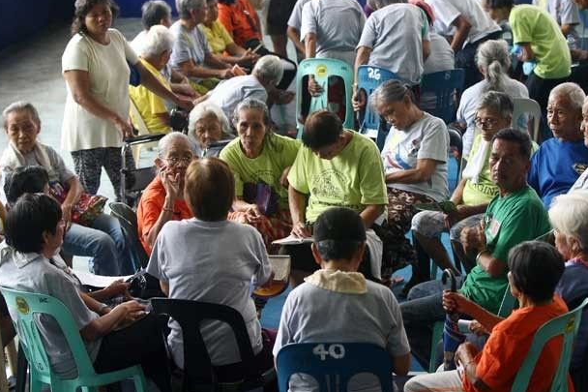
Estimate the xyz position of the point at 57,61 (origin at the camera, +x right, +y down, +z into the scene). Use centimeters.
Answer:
(-270, -154, 1264)

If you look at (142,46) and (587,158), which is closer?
(587,158)

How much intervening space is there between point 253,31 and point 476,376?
585 centimetres

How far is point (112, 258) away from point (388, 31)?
2.97m

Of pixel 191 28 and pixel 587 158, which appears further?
pixel 191 28

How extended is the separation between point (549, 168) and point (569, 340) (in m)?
1.71

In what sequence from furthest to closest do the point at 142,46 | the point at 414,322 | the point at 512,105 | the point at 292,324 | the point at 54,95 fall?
the point at 54,95 > the point at 142,46 > the point at 512,105 > the point at 414,322 > the point at 292,324

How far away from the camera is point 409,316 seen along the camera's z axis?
4701 millimetres

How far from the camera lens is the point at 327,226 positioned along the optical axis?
383 centimetres

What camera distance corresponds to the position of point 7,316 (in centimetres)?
501

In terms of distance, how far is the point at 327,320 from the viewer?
3694 millimetres

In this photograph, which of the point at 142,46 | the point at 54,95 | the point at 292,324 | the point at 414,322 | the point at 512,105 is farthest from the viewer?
the point at 54,95

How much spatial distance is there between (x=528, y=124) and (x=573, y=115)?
1397 millimetres

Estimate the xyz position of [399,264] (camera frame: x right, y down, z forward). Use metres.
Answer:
(0.53, 0.34, 5.56)

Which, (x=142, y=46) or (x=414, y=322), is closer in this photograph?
(x=414, y=322)

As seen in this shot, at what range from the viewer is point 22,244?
4.13m

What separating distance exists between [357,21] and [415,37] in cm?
93

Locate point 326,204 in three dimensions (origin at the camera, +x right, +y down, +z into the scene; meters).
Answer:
(0.16, 0.04, 5.35)

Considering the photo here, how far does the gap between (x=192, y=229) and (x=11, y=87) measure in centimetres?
787

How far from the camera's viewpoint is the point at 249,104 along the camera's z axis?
17.9 feet

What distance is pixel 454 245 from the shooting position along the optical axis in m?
5.10

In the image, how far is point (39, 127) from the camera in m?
5.68

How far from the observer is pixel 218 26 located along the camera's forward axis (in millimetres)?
8720
